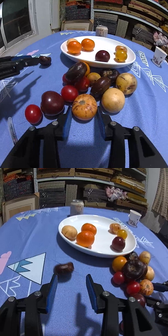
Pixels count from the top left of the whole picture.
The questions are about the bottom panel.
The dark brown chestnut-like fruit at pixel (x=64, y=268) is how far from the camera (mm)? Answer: roughly 153 mm
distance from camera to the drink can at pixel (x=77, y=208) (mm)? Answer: roughly 365 mm
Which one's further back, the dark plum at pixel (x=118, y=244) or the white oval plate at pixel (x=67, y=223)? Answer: the white oval plate
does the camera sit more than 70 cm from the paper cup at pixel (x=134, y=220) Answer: no
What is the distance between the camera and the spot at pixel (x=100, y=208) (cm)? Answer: roughly 129.4 cm
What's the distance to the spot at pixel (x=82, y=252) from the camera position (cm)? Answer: roughly 23.4 cm
